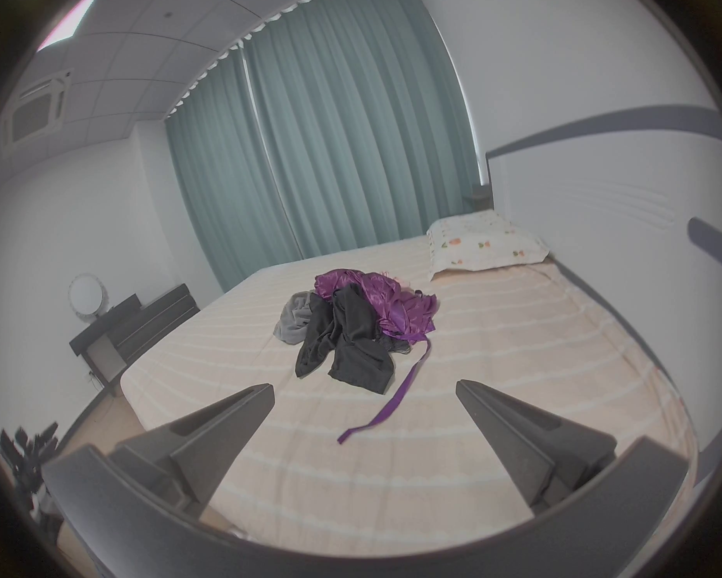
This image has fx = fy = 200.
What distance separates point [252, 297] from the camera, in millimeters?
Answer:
Around 1117 millimeters.
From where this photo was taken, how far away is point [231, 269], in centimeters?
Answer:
Approximately 238.8 centimeters.
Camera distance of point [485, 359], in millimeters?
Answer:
Close to 351 millimeters.
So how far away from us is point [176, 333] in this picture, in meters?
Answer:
It's 0.944 meters away.
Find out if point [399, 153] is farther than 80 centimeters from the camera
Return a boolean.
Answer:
true
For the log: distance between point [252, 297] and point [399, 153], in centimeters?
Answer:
approx 144.0 centimeters
